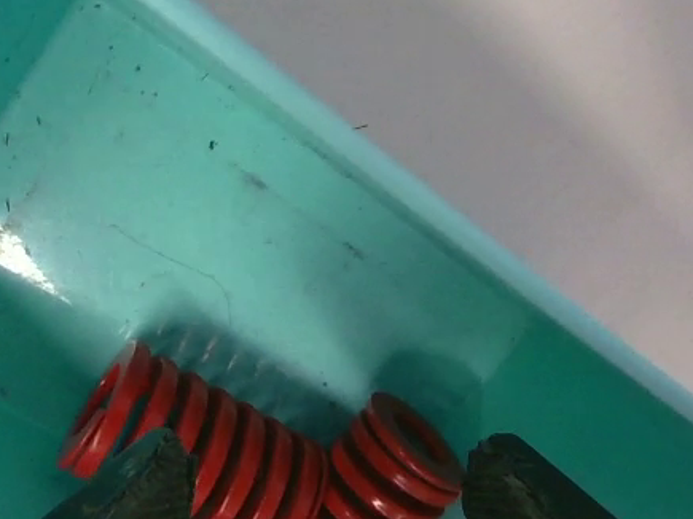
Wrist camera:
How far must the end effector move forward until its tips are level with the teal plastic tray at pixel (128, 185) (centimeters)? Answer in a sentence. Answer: The remaining forward travel before the fingers are even with the teal plastic tray at pixel (128, 185) is 5.6 cm.
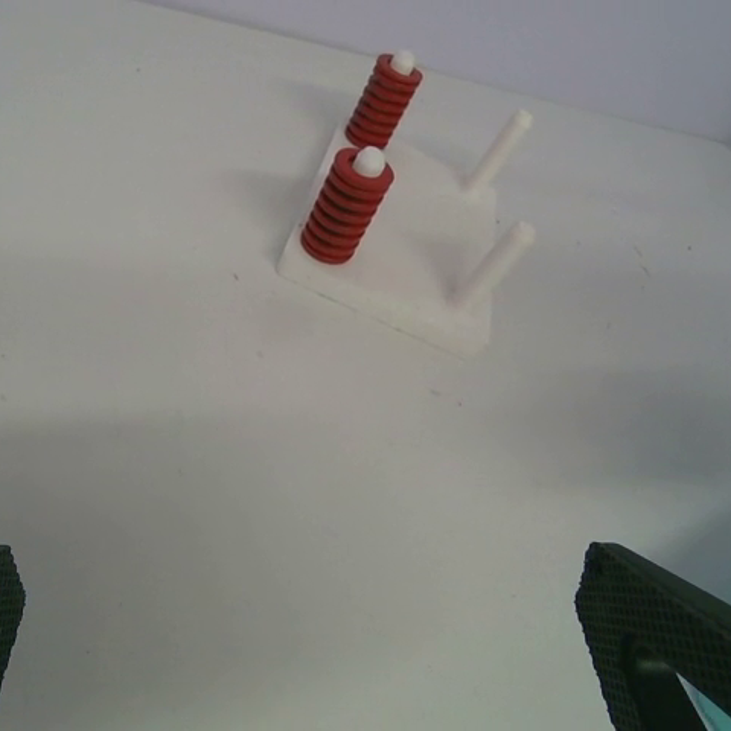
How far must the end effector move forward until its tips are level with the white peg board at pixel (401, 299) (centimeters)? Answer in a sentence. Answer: The remaining forward travel before the fingers are even with the white peg board at pixel (401, 299) is 22.8 cm.
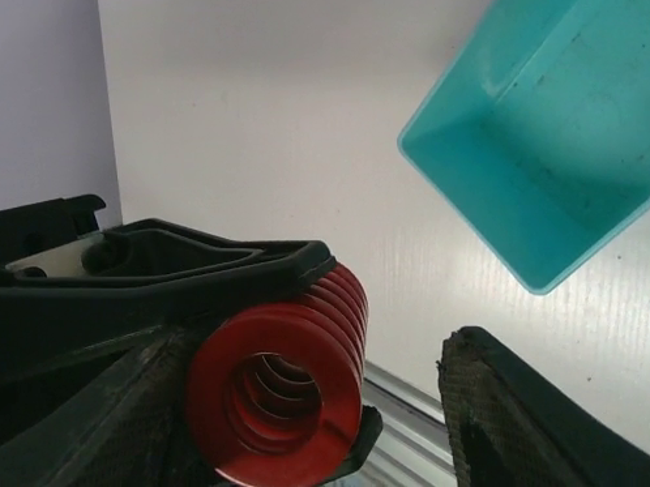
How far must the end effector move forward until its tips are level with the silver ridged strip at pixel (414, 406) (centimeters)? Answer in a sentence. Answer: The remaining forward travel before the fingers are even with the silver ridged strip at pixel (414, 406) is 20.9 cm.
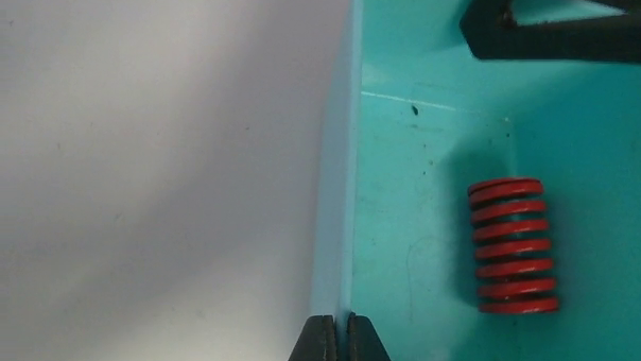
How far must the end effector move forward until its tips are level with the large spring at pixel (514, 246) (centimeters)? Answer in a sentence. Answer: The remaining forward travel before the fingers are even with the large spring at pixel (514, 246) is 5.6 cm.
